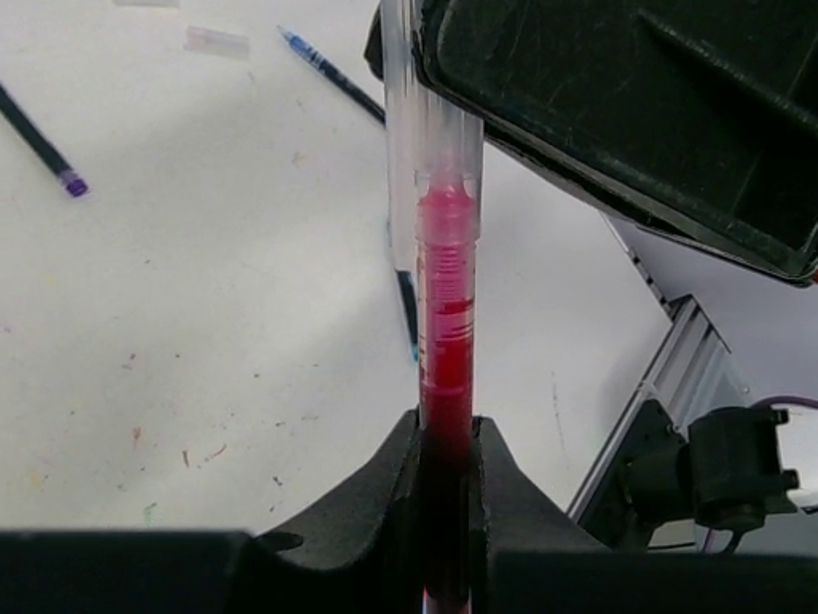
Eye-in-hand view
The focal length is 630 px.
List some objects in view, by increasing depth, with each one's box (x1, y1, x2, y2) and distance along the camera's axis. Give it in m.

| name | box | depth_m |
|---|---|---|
| clear tape piece | [183, 26, 250, 59] | 0.411 |
| blue pen | [386, 218, 418, 362] | 0.461 |

